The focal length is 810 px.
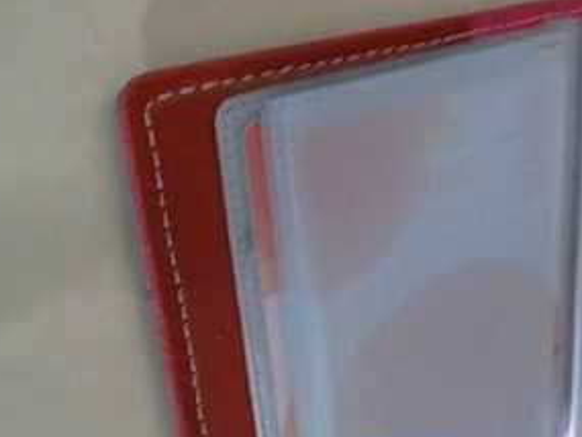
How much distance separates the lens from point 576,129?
142mm

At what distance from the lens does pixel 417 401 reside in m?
0.143

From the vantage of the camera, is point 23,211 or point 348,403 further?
point 348,403

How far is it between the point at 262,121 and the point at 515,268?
5.9cm

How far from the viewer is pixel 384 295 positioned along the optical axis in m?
0.130

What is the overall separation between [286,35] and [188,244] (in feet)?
0.109

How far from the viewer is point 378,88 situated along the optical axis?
118mm

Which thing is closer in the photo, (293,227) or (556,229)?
(293,227)

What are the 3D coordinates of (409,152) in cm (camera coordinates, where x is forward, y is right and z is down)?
(12.3, 1.8, -1.0)

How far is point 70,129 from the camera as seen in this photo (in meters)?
0.109

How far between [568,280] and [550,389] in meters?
0.024

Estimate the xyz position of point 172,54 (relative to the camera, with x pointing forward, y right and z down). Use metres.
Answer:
(0.111, -0.016, -0.022)

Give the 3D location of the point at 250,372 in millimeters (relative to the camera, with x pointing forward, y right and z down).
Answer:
(126, -6, 24)

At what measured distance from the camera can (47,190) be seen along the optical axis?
110 mm

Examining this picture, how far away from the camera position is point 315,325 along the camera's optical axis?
0.126m

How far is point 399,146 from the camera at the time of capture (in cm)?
12.2

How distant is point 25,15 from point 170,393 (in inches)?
2.35

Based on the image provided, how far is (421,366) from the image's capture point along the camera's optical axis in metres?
0.140
